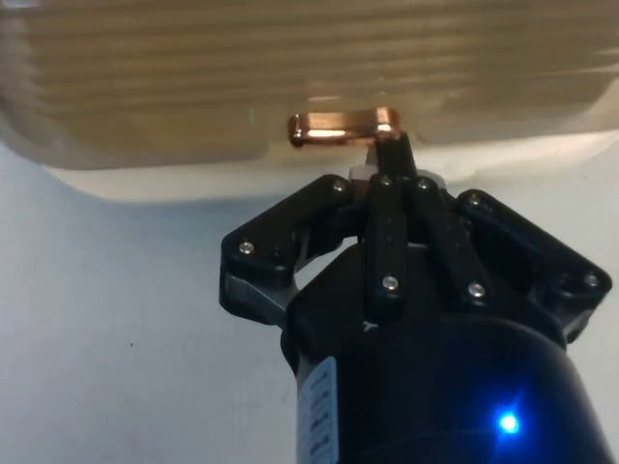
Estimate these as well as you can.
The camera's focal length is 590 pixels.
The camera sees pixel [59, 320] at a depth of 49.1 cm.
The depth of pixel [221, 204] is 46.5 cm.
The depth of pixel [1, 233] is 47.1 cm.
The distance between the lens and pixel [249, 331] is 49.1 cm.
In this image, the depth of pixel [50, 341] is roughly 49.6 cm.
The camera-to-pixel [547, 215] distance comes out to 46.3 cm.
